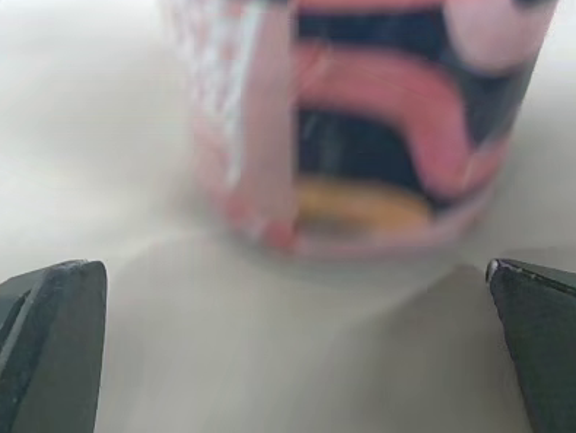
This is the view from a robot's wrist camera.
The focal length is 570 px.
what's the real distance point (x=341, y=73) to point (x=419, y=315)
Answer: The distance is about 1.9 in.
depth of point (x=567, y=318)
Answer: 3.2 in.
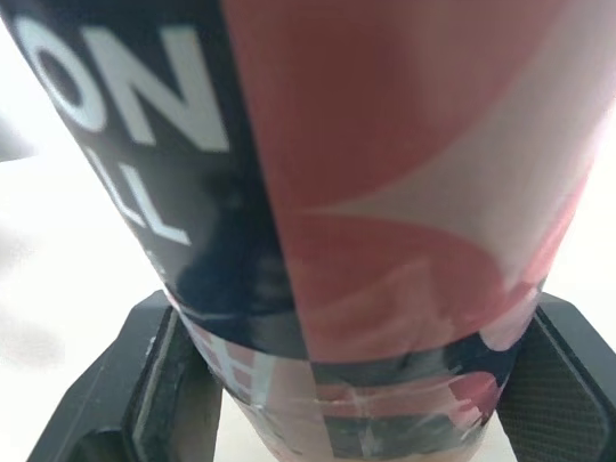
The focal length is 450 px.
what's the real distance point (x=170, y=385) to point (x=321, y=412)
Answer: The distance is about 0.8 in.
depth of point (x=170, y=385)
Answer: 2.4 in.
